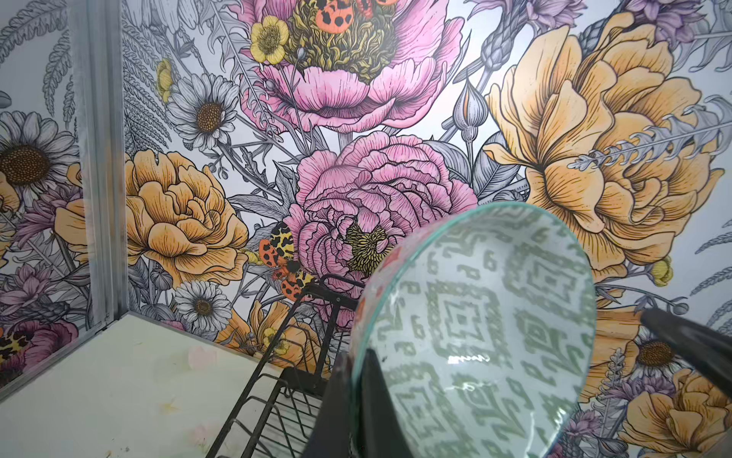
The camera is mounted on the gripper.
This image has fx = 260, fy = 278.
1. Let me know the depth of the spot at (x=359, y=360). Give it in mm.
Looks like 83 millimetres.
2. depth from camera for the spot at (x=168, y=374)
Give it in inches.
Approximately 18.3 inches.
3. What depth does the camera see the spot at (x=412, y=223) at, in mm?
It's 429 millimetres away.
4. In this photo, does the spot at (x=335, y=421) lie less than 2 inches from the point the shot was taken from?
No.
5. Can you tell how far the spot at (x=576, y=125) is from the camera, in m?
Roughly 0.359 metres from the viewpoint.
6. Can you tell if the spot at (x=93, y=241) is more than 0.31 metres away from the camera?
Yes.
